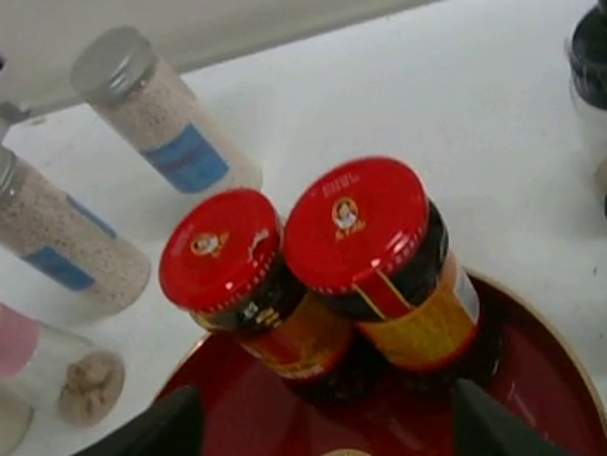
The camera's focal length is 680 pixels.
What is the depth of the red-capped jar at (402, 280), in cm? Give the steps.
Real span ≈ 5.3 cm
Edges: (342, 316), (449, 253)
Span in the image = sqrt((449 - 342)^2 + (316 - 253)^2) = 124 px
Distance = focal length * real span / span in the image = 680 * 5.3 / 124 = 29.1 cm
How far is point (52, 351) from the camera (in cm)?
46.1
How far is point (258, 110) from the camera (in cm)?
59.2
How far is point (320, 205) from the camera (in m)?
0.294
